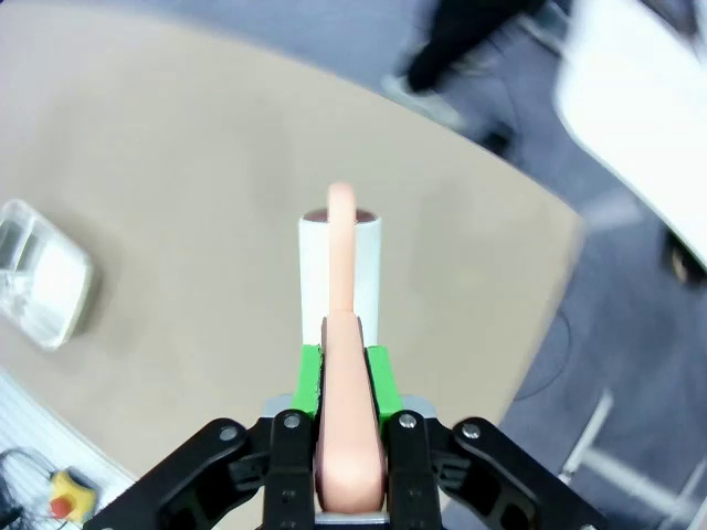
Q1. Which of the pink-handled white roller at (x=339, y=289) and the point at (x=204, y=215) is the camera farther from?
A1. the point at (x=204, y=215)

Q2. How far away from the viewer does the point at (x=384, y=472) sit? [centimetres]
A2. 9 cm

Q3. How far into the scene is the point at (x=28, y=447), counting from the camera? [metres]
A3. 0.53 m

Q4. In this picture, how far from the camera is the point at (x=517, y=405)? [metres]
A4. 1.34 m

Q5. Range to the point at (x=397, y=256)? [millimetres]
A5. 461 mm

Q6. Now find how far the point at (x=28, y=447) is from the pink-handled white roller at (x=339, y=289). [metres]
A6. 0.80 m

